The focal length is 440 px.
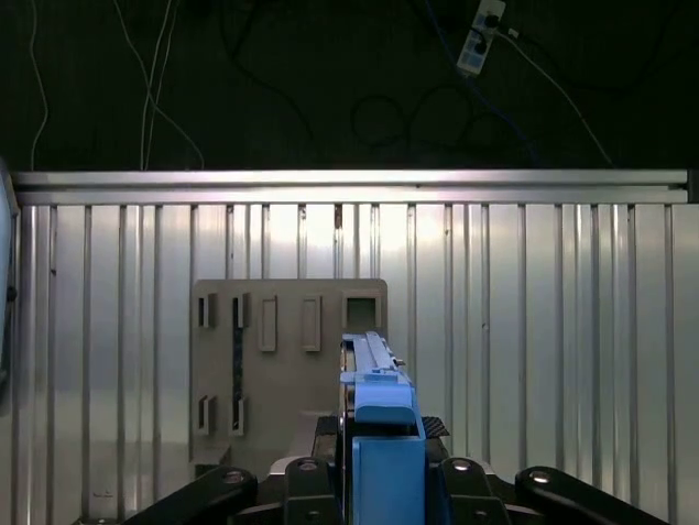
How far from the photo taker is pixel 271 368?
0.463 metres

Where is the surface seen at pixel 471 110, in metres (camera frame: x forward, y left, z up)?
(1.314, -0.367, 0.456)

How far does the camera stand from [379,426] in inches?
5.06

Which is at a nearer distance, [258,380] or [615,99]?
[258,380]

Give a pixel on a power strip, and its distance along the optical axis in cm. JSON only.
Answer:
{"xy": [479, 34], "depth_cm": 132.0}

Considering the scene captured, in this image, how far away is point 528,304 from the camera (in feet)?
1.545

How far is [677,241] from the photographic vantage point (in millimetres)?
469

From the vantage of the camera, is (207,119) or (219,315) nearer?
(219,315)

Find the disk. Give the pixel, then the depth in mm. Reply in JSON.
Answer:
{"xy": [378, 379], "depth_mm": 144}

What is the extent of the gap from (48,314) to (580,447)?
59.9 cm

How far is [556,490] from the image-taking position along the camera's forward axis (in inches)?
4.06

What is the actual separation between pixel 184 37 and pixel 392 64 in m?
0.649

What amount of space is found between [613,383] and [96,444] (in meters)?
0.568

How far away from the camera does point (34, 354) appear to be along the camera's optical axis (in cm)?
47.6

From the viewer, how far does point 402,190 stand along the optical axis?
0.479 m

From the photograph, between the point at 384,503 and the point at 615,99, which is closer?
the point at 384,503

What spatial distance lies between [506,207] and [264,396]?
1.088ft

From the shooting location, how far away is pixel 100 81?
1354 millimetres

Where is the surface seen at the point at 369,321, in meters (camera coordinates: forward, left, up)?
(0.461, -0.021, -0.063)
